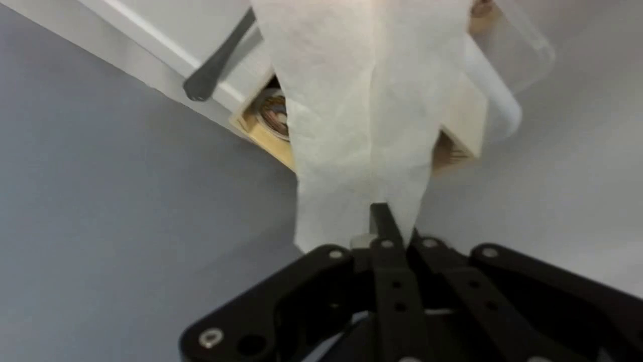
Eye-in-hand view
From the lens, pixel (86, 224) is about 46 cm away.
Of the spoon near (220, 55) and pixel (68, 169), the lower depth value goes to the spoon near (220, 55).
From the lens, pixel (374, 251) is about 12 cm away.
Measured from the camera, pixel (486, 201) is 52 cm away.
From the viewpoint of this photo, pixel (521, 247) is 58 cm away.
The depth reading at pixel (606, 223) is 49 cm.
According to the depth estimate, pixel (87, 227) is 46 cm from the camera.
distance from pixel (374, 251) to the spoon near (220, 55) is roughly 25 cm
